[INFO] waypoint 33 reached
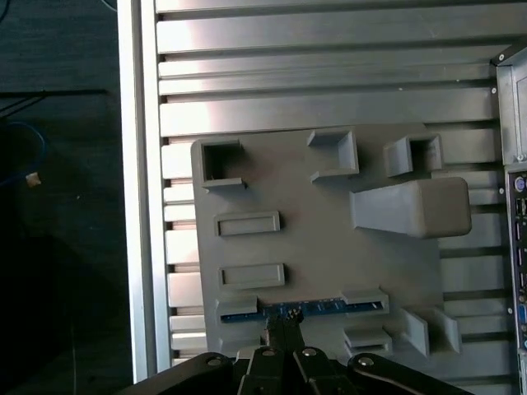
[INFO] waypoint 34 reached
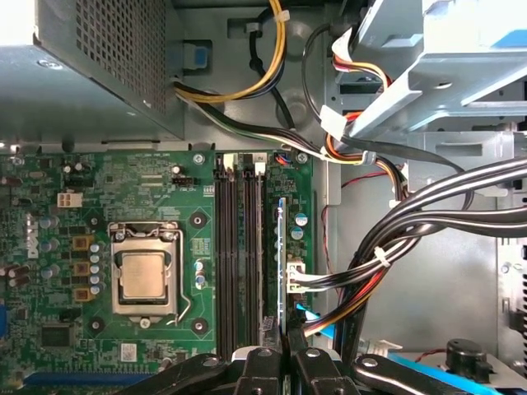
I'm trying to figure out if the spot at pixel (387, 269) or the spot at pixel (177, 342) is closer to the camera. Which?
The spot at pixel (387, 269)
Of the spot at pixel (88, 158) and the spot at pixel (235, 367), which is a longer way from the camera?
The spot at pixel (88, 158)
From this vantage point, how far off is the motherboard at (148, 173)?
9.2 inches
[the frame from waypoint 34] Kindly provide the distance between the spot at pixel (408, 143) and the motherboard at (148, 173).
6.8 inches
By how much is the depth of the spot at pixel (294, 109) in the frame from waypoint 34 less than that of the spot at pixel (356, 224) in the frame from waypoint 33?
1.9 inches
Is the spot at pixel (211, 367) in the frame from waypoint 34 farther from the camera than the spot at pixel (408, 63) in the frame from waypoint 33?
No
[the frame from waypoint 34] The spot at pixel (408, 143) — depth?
7.2 inches
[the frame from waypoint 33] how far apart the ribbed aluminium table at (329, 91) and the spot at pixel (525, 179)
7.2 inches
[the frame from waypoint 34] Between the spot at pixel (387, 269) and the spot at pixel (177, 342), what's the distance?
6.1 inches
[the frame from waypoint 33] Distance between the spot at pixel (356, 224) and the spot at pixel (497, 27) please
9.1 inches
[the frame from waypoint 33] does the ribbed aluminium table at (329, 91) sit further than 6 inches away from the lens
Yes
